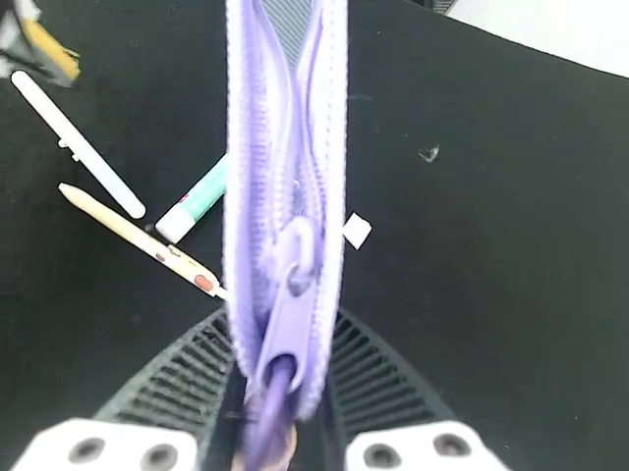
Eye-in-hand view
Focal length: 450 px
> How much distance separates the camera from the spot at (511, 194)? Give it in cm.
42.2 cm
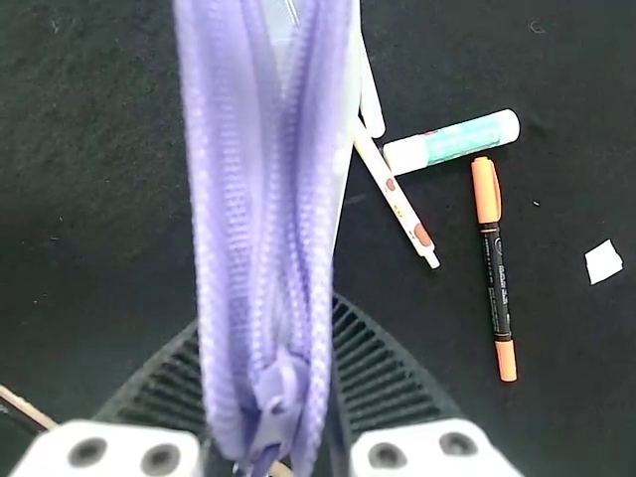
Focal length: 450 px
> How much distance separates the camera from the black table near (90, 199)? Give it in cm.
25.9 cm
